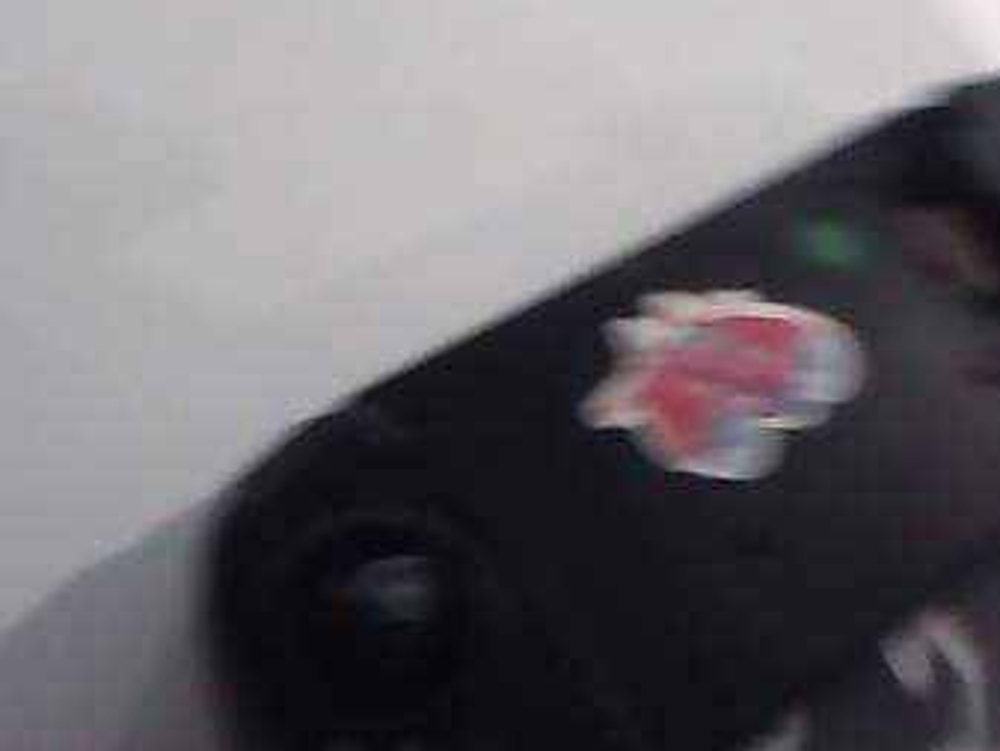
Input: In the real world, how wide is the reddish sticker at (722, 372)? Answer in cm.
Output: about 4.1 centimetres
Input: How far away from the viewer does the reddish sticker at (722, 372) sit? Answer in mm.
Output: about 241 millimetres
